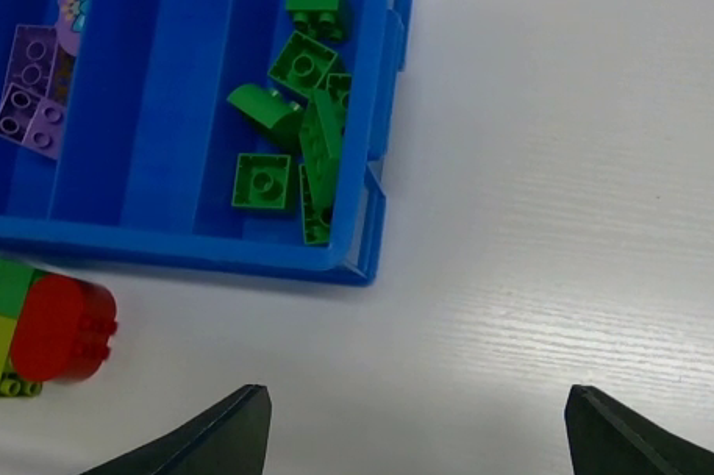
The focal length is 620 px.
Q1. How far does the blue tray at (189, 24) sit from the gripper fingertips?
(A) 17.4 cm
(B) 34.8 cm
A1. B

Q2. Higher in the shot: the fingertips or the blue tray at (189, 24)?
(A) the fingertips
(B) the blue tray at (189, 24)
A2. B

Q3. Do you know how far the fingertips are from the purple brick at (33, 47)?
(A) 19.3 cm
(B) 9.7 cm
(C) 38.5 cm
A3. C

